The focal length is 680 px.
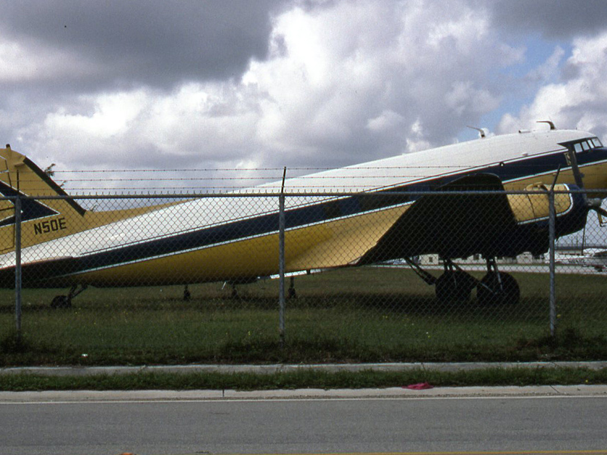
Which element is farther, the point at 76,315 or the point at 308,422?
the point at 76,315

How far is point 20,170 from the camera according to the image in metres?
17.1

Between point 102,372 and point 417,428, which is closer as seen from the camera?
point 417,428

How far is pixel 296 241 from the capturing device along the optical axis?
1773cm

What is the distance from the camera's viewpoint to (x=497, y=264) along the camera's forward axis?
17.4 m

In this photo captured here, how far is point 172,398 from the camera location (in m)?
7.39

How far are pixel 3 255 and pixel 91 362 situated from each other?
334 inches

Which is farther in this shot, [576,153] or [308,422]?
[576,153]

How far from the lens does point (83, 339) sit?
36.1 ft

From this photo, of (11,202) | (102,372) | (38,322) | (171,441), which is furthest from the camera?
(11,202)

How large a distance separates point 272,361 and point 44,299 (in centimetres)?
1902

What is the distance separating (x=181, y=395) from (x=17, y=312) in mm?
3201

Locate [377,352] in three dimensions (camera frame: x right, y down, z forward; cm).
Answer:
(102, 171, 925)

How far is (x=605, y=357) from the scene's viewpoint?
9017 mm

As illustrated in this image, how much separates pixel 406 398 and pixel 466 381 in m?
1.08

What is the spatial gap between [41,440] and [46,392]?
227cm

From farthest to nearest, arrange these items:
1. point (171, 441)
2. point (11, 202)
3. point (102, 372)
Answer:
point (11, 202) > point (102, 372) > point (171, 441)

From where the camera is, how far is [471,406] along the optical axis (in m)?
6.84

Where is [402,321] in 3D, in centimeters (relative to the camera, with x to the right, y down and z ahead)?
(198, 188, 1350)

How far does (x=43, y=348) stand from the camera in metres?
9.46

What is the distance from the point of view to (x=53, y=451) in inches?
204

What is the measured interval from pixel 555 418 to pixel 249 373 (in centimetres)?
359

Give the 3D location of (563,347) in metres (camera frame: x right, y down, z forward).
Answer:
(3.62, 1.67, 9.40)
